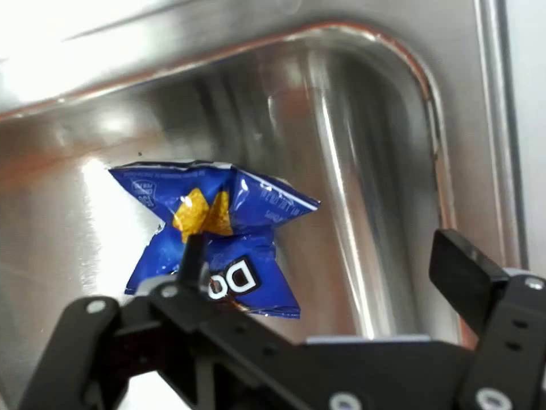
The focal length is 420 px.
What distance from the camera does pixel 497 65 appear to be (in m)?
0.185

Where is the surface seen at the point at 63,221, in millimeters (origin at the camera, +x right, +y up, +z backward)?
(-167, -13, -320)

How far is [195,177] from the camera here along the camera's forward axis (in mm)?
258

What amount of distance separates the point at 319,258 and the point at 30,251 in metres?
0.234

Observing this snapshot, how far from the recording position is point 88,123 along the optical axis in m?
0.291

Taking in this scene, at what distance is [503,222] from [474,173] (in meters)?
0.028

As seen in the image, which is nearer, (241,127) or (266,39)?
(266,39)

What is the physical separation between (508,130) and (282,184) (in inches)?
4.95

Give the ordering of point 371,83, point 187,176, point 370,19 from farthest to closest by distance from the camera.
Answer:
1. point 187,176
2. point 371,83
3. point 370,19

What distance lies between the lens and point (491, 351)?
0.086 meters

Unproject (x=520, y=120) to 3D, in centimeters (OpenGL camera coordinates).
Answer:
(10.9, 3.8, -19.3)

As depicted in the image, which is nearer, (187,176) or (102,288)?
(187,176)

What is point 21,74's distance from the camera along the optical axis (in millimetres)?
184

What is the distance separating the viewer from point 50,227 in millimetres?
321

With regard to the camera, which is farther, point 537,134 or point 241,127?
point 241,127

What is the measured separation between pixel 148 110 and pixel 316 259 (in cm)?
16.6

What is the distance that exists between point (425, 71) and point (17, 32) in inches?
7.24

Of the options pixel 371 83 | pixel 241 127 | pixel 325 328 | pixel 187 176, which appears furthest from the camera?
pixel 325 328

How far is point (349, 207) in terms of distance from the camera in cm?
30.0

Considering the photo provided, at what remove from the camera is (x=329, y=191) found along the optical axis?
0.996 ft

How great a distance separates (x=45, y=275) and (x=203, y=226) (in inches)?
6.69

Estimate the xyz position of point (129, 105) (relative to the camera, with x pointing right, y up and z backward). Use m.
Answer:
(-0.101, 0.071, -0.286)

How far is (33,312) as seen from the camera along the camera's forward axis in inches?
13.53
